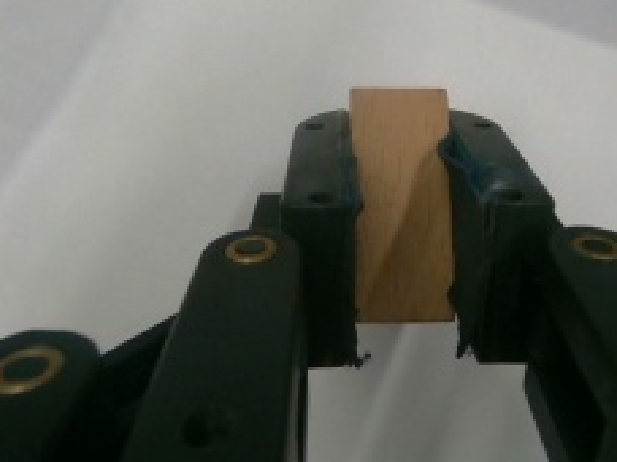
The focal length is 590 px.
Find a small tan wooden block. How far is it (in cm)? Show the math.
Location: (399, 117)
Endpoints: (398, 89), (404, 318)
Size in pixels = √((404 − 398)² + (318 − 89)²) = 229 px
Real size ≈ 3.9 cm
Depth = focal length × real size / size in pixels = 590 × 3.9 / 229 = 10.0 cm
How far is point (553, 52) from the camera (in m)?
0.133
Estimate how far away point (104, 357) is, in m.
0.070
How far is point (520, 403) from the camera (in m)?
0.116
